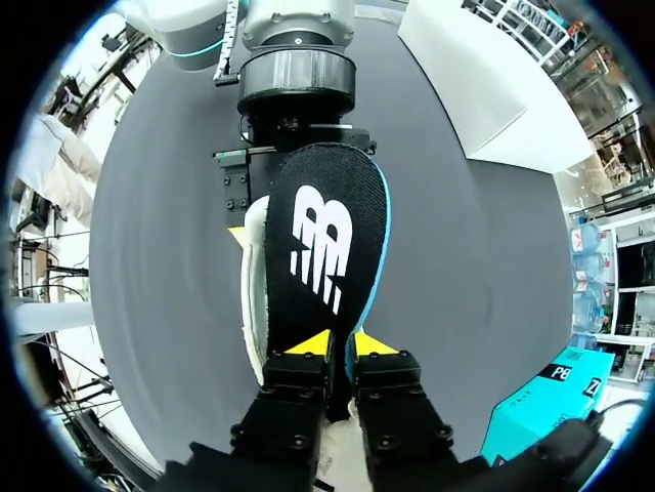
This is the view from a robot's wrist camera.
1. Range to the insole @ x=321, y=247 (millimetres)? Answer in a sentence.
The camera sees the insole @ x=321, y=247 at a depth of 97 mm.
2. Estimate depth: the spot at x=381, y=78. Report lengths in millimetres. Answer in a sentence.
The distance between the camera and the spot at x=381, y=78 comes out to 259 mm.
3. distance from camera to the spot at x=250, y=388 (millimetres)? Answer in a sentence.
The range from the camera to the spot at x=250, y=388 is 195 mm.
4. what is distance of the spot at x=455, y=126 to the camera
Report lengths in millimetres. Answer in a sentence.
The range from the camera to the spot at x=455, y=126 is 252 mm.
